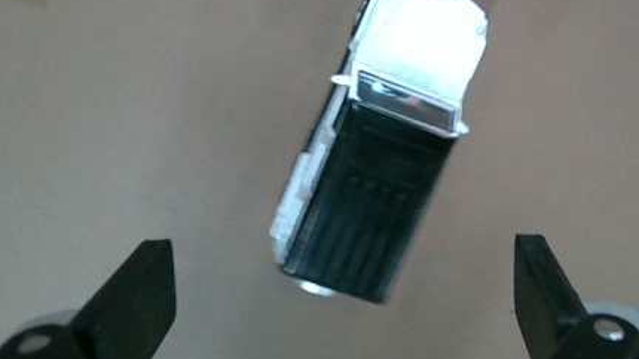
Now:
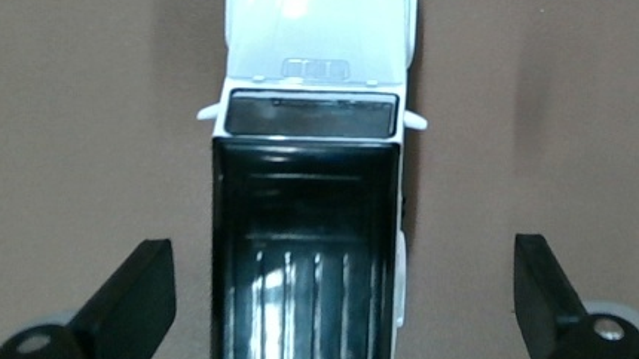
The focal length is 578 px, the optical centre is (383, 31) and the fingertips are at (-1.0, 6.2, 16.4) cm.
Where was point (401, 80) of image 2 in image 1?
[460, 99]
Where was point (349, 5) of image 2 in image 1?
[445, 42]
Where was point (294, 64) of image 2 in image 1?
[400, 67]
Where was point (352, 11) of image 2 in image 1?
[446, 47]
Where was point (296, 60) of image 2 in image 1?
[402, 65]
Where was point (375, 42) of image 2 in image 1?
[452, 71]
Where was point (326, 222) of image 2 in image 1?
[400, 169]
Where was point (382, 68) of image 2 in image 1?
[451, 88]
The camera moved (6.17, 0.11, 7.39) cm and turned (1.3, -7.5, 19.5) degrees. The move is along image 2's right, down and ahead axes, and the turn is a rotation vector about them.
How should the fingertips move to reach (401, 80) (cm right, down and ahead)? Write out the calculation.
In image 1: (460, 99)
Lens distortion: small
Corrected for the turn = (460, 99) rotated by (-1.3, 7.5, -19.5) degrees = (559, 71)
Parallax in x = 559 - 401 = 158 px
Pixels from centre = 559 - 383 = 176 px
Depth = (focal length * move right - pixels from centre * move ahead) / parallax = (578 * 6.17 - 176 * 7.39) / 158 = (3566.26 - 1300.64) / 158 = 2265.62 / 158 = 14.3 cm
Right of the camera = (x - centre x) * depth / focal length = (401 - 383) * 14.3 / 578 = 0.4 cm
Down from the camera = (y - centre y) * depth / focal length = (80 - 31) * 14.3 / 578 = 1.2 cm
From the fingertips = (right, down, depth) - fingertips = (0.4, 1.2, 14.3) - (-1.0, 6.2, 16.4) = (1.4, -5.0, -2.1) cm
Would closing now pinch that exact spot? no
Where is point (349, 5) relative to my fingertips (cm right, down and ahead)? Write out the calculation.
In image 1: (445, 42)
Lens distortion: small
Corrected for the turn = (445, 42) rotated by (-1.3, 7.5, -19.5) degrees = (524, 20)
Parallax in x = 524 - 349 = 175 px
Pixels from centre = 524 - 383 = 141 px
Depth = (focal length * move right - pixels from centre * move ahead) / parallax = (578 * 6.17 - 141 * 7.39) / 175 = (3566.26 - 1041.99) / 175 = 2524.27 / 175 = 14.4 cm
Right of the camera = (x - centre x) * depth / focal length = (349 - 383) * 14.4 / 578 = -0.8 cm
Down from the camera = (y - centre y) * depth / focal length = (5 - 31) * 14.4 / 578 = -0.6 cm
From the fingertips = (right, down, depth) - fingertips = (-0.8, -0.6, 14.4) - (-1.0, 6.2, 16.4) = (0.2, -6.8, -2.0) cm
Would closing now pinch that exact spot? no
